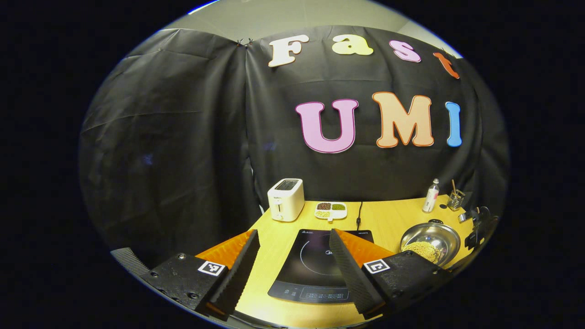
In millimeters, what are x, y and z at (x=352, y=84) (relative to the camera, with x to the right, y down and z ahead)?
(290, -463, 567)

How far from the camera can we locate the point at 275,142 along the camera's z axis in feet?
2.636

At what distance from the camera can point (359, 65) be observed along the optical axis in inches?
20.35

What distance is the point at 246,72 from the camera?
739 millimetres

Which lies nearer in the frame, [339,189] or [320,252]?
[320,252]

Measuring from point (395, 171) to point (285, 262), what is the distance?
0.680 m

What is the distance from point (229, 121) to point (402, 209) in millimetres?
1049

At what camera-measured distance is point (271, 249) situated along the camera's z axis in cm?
44.4

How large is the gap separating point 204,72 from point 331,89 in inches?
25.79

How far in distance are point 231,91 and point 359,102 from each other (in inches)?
27.25

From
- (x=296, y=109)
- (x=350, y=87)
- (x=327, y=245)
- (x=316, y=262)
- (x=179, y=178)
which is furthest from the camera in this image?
(x=296, y=109)

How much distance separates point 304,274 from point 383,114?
0.768m

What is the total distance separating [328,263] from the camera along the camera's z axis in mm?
320

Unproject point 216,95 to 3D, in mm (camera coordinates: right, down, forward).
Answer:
(-385, -415, 585)

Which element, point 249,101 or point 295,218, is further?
point 249,101

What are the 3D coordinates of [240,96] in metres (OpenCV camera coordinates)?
(-0.319, -0.486, 0.750)

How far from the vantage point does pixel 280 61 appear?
2.151 ft

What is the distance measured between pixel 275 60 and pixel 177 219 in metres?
1.090

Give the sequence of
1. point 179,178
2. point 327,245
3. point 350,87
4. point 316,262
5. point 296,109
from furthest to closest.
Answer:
point 296,109 → point 350,87 → point 179,178 → point 327,245 → point 316,262

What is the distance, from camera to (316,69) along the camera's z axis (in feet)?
1.981

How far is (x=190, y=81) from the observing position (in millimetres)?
427

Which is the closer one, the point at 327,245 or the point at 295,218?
the point at 327,245

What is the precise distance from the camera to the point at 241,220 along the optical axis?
32.73 inches
